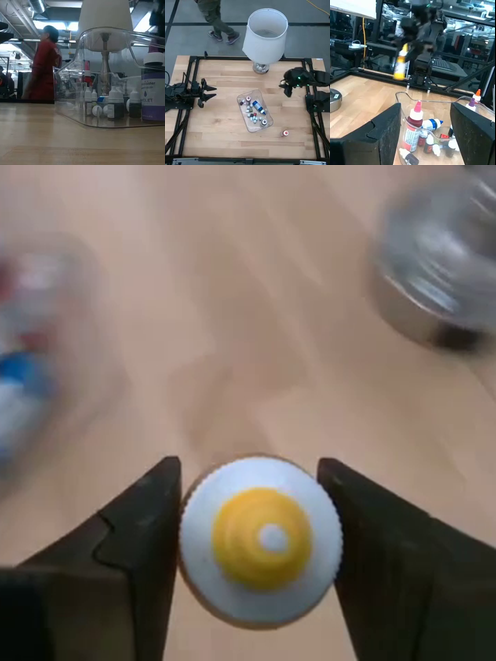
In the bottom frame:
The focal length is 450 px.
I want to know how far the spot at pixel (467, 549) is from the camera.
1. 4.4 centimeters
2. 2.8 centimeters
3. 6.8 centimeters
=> 3.
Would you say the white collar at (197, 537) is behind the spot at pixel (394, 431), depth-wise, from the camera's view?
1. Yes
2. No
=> 2.
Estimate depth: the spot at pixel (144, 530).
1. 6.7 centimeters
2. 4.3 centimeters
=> 1.
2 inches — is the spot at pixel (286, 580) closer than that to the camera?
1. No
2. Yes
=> 1.
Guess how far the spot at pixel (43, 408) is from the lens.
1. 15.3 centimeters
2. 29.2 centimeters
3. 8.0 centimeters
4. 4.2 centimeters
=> 2.
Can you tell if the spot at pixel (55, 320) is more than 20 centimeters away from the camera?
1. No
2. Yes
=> 2.
